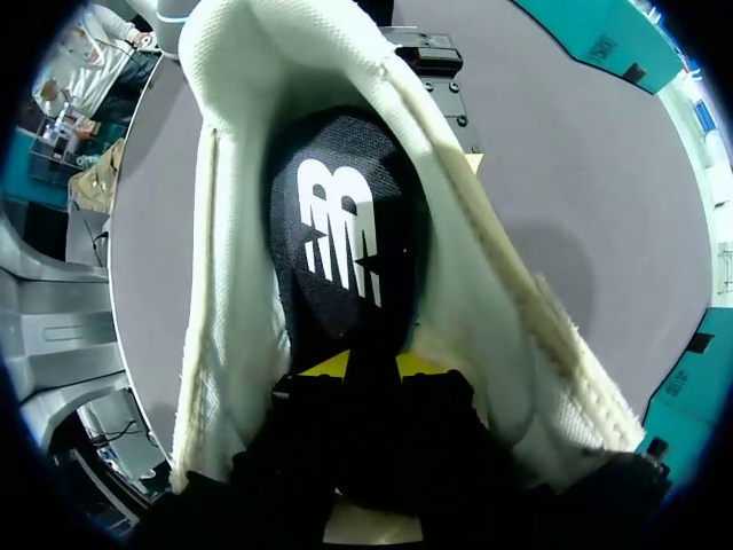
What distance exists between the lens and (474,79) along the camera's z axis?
134 millimetres

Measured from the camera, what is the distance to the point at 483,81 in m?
0.133

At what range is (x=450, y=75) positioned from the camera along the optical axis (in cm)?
9.3

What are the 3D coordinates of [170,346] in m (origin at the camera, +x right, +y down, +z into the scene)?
(-0.183, 0.075, 0.154)

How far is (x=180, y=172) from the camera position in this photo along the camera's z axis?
162mm

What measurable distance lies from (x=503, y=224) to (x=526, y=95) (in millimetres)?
118

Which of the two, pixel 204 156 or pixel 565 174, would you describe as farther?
pixel 565 174

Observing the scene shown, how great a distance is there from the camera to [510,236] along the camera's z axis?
127mm

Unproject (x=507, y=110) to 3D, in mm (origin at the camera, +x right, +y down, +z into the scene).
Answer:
(99, -111, 130)

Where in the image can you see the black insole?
(345, 235)

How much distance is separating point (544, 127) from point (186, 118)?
0.337m

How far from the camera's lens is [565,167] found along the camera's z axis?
0.123 m

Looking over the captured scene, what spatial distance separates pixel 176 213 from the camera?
159 millimetres

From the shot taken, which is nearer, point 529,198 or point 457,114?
point 457,114

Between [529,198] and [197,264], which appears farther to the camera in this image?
[529,198]

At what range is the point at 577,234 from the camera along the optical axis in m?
0.120

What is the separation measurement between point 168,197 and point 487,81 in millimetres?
291

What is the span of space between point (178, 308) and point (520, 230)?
0.853 ft
